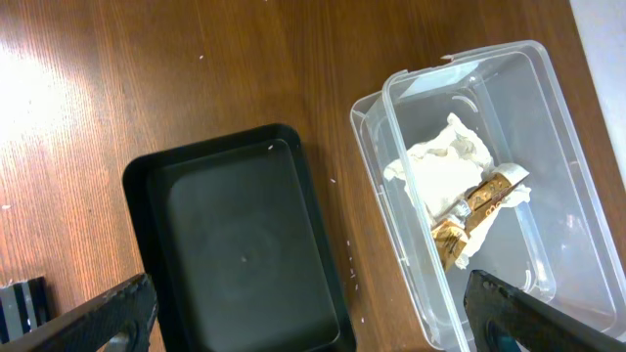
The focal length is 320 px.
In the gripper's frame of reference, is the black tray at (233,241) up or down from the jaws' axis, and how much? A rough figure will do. Move 15 cm down.
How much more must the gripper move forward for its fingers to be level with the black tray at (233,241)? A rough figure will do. About 22 cm, forward only.
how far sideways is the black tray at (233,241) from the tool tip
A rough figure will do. Something like 9 cm to the left.
